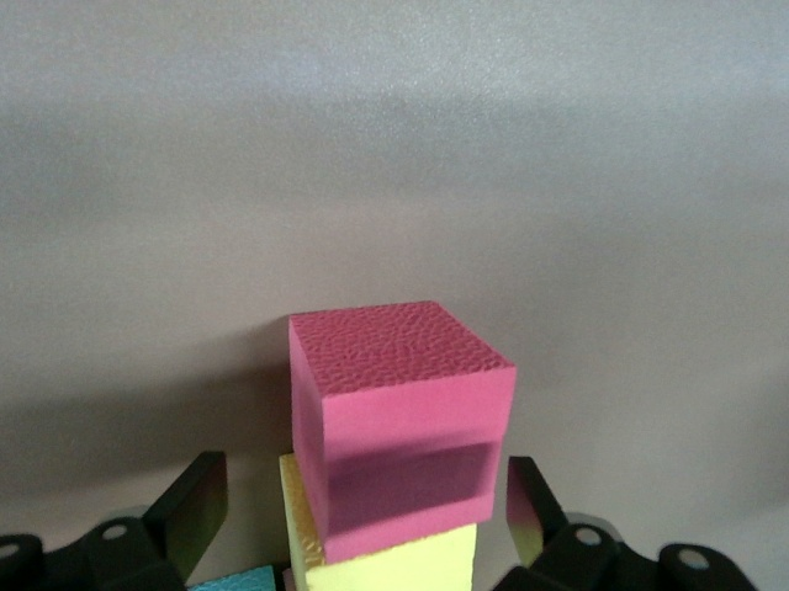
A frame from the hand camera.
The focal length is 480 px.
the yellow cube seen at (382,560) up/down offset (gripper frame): down by 2.4 cm
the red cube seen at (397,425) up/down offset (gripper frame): up by 3.1 cm
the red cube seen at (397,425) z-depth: 13.1 cm
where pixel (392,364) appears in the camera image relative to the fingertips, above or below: above
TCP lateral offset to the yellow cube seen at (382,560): right by 0.5 cm
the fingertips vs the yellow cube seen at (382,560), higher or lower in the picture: higher
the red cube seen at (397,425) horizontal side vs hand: right
